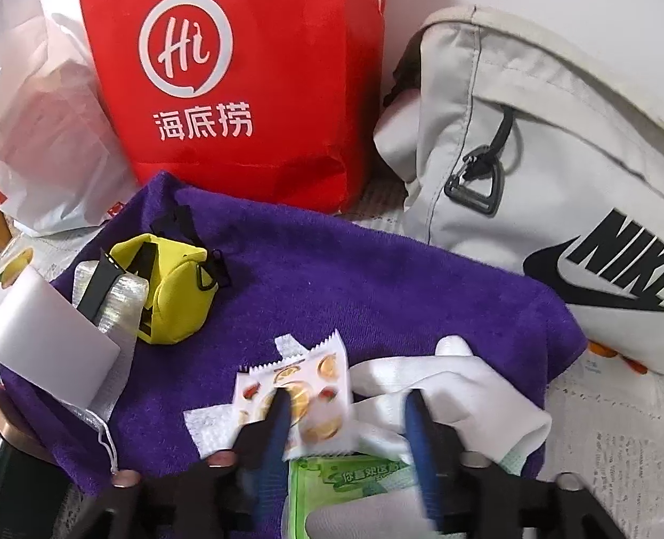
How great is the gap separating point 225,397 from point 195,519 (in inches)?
4.78

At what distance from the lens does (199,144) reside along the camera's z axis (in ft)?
0.770

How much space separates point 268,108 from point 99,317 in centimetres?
18.1

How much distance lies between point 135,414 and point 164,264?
0.348 feet

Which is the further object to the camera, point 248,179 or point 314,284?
point 248,179

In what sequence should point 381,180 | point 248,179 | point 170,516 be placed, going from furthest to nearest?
point 381,180
point 248,179
point 170,516

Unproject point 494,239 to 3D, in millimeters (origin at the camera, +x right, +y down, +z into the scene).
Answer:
(96, -20, 179)

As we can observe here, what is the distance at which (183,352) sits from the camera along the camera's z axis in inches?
7.32

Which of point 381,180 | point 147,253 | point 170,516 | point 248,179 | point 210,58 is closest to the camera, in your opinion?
point 170,516

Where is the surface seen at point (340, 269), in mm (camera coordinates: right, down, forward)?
(6, 0, 220)

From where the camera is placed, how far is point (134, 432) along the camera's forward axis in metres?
0.148

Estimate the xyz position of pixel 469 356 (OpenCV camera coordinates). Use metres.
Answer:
(0.069, 0.043, 0.151)

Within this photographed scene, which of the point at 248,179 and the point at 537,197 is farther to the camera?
the point at 248,179

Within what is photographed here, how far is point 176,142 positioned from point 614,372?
0.389 meters

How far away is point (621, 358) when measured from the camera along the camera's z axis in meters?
0.173

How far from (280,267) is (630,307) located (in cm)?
24.1

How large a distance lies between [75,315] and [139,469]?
90 mm

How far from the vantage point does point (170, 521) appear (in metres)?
0.058

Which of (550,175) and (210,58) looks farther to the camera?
(210,58)

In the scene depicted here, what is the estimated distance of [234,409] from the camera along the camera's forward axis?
150 mm

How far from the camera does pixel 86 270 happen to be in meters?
0.191

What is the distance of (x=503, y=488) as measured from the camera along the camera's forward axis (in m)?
0.056

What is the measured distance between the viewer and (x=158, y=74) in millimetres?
192
